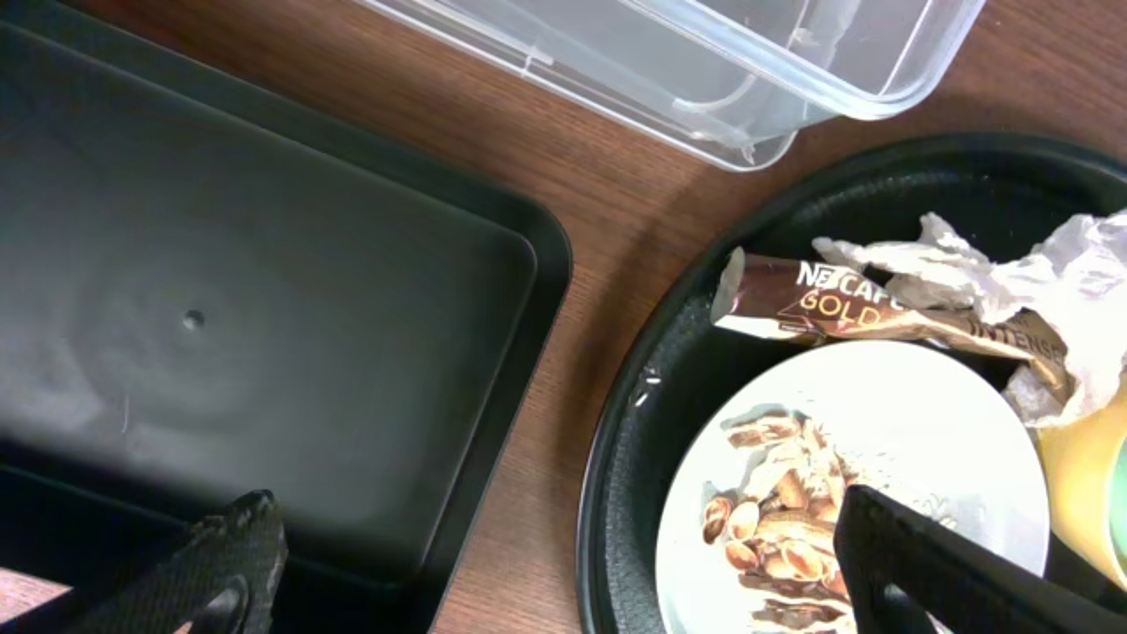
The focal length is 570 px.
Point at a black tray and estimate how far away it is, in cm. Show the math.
Position in the image: (284, 293)
Endpoints: (126, 551), (302, 107)
Apparent size = sqrt((302 - 126)^2 + (551 - 107)^2) = 478 px
True size ≈ 19.2 cm
Depth = focal length * true size / apparent size = 570 * 19.2 / 478 = 22.9 cm
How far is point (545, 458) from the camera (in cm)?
25.9
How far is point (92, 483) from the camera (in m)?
0.235
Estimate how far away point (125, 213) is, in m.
0.230
